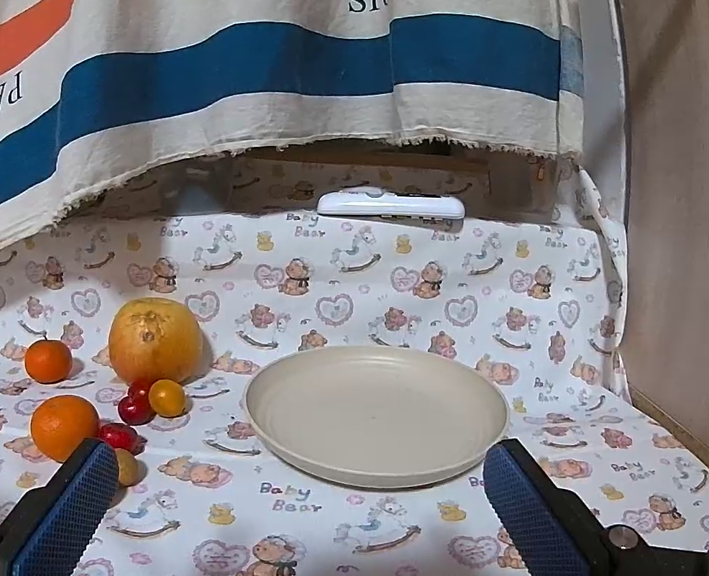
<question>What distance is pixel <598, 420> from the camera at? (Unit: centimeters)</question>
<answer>approximately 36.6 cm</answer>
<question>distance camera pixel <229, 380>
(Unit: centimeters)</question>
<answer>approximately 38.7 cm</answer>
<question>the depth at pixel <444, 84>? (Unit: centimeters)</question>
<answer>approximately 34.4 cm</answer>
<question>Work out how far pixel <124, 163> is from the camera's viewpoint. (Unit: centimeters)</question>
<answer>approximately 31.3 cm</answer>
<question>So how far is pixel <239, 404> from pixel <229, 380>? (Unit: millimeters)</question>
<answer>approximately 48 mm</answer>
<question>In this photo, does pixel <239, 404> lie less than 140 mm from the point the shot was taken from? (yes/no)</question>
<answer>no</answer>
